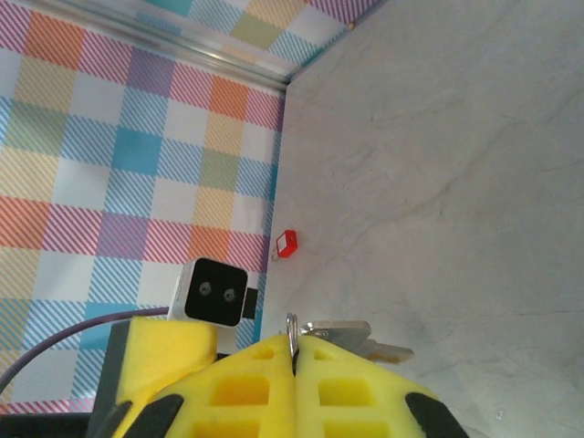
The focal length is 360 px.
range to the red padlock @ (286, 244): 68 cm
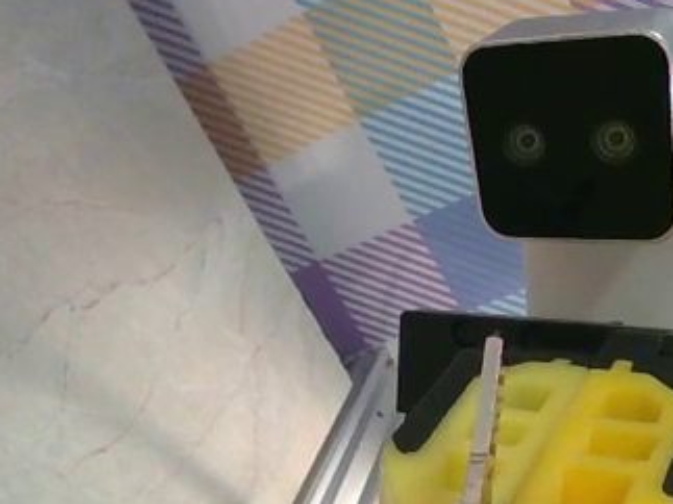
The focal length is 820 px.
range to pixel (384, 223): 65 cm
